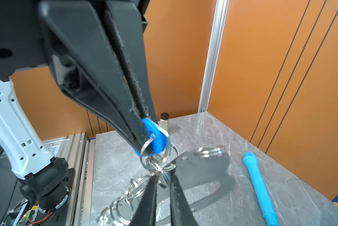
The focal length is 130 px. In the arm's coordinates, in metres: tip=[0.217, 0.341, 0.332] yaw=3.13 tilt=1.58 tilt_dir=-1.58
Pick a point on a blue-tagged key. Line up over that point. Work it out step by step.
Blue-tagged key: at (156, 136)
Going straight down, the gripper lands at: (161, 181)
Error right in the image ~ -0.004 m
Error up in the image ~ -0.004 m
Image right, in the arm's axes = (cos(yaw), sin(yaw)) = (cos(3.13), sin(3.13)) = (-1.000, 0.012)
Image up, in the arm's axes = (-sin(yaw), cos(yaw)) = (-0.012, -1.000)
Move = error right * image right + error up * image up = -0.004 * (-1.000, 0.012) + (-0.004) * (-0.012, -1.000) = (0.004, 0.004) m
Target = tip + move = (0.217, 0.341) + (0.004, 0.004) = (0.221, 0.345) m
Length of the move = sqrt(0.004**2 + 0.004**2) = 0.006 m
Already lined up (within 0.02 m)? 0.006 < 0.02, so yes
